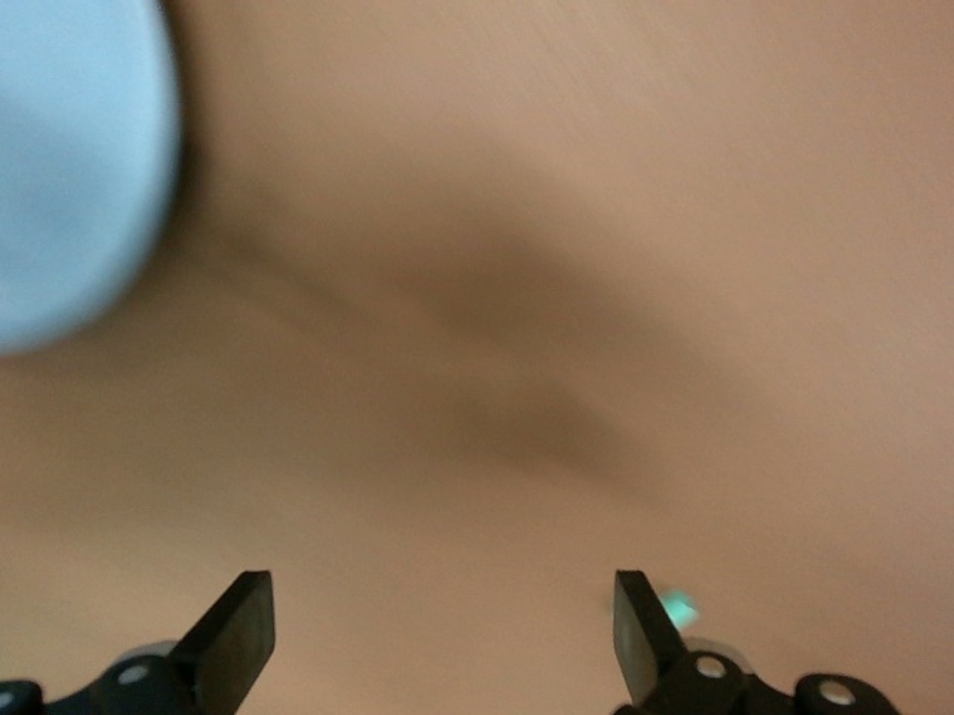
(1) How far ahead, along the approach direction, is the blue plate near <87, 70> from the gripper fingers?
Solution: Looking down the gripper's axis, the fingertips are behind the blue plate near <87, 70> by 3.8 cm.
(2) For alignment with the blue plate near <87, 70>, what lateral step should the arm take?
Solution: The arm's lateral step to align the jaws with the blue plate near <87, 70> is 12.0 cm to the left.
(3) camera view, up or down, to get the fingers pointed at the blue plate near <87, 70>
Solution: In the camera picture, the jaws need to travel toward the blue plate near <87, 70> by going up.
